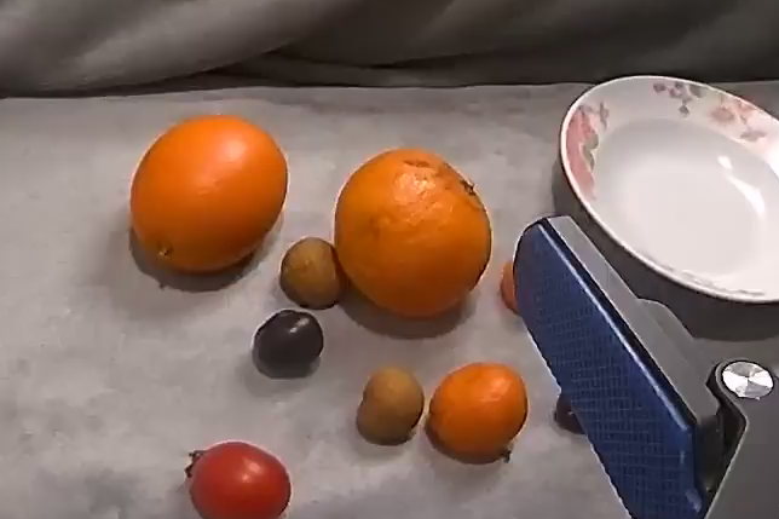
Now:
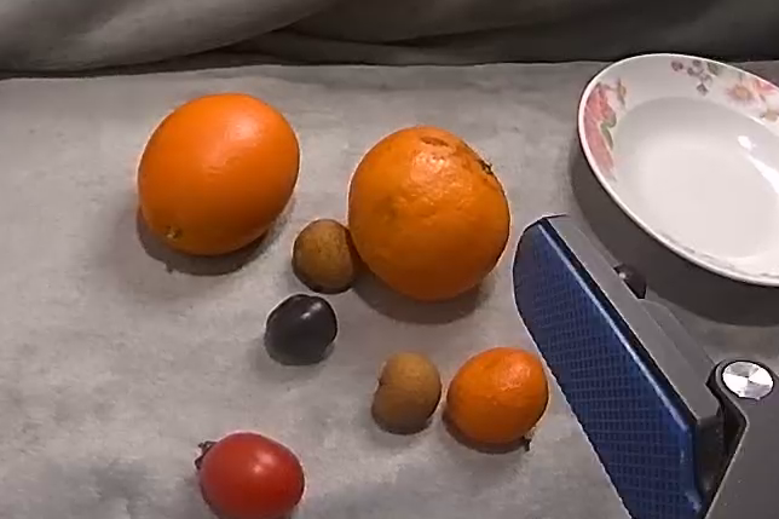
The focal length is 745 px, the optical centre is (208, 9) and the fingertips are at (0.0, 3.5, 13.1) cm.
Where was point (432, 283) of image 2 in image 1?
[416, 300]
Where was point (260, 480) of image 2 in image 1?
[249, 488]
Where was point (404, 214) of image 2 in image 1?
[388, 234]
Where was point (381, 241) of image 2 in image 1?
[366, 260]
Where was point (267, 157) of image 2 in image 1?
[256, 178]
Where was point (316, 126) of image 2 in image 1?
[305, 147]
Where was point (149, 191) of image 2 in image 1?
[141, 211]
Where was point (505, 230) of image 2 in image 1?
[486, 249]
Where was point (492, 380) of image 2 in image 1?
[473, 394]
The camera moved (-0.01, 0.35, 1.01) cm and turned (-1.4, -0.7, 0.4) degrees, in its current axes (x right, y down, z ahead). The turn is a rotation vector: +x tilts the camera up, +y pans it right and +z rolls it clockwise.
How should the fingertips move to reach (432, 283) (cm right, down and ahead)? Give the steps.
In image 1: (416, 300)
Lens distortion: too large to triangulate
Estimated depth ≈ 26.4 cm
Right of the camera ≈ 8.7 cm
Down from the camera ≈ 10.6 cm
Offset = (right, down, depth) − fingertips = (8.7, 10.6, 26.4) − (0.0, 3.5, 13.1) = (8.7, 7.1, 13.3) cm
Between the fingers? no
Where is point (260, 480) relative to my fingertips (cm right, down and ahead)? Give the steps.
In image 1: (249, 488)
Lens distortion: too large to triangulate
Estimated depth ≈ 19.8 cm
Right of the camera ≈ 1.6 cm
Down from the camera ≈ 14.7 cm
Offset = (right, down, depth) − fingertips = (1.6, 14.7, 19.8) − (0.0, 3.5, 13.1) = (1.6, 11.2, 6.7) cm
Between the fingers? no
